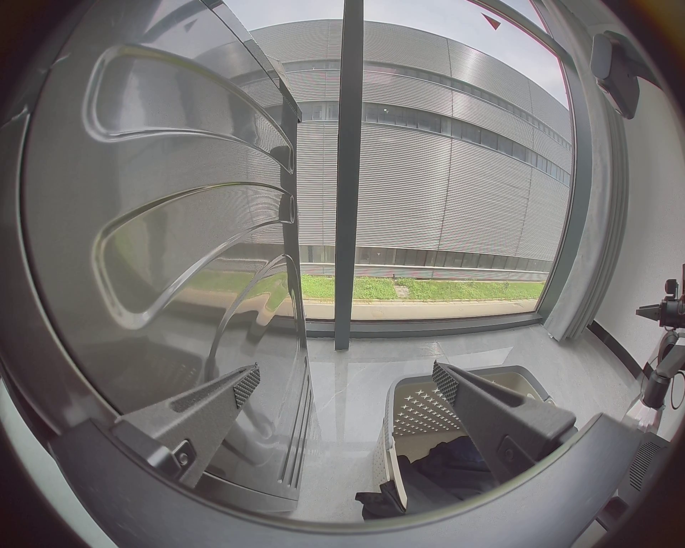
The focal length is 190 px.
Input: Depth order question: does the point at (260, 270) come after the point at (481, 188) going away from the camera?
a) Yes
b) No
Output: b)
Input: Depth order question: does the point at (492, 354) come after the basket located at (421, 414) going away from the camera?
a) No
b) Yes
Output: b)
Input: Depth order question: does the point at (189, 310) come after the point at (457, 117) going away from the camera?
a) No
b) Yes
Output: a)
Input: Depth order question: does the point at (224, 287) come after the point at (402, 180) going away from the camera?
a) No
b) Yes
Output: a)
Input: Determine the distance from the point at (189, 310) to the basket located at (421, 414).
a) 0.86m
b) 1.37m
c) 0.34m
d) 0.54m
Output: d)
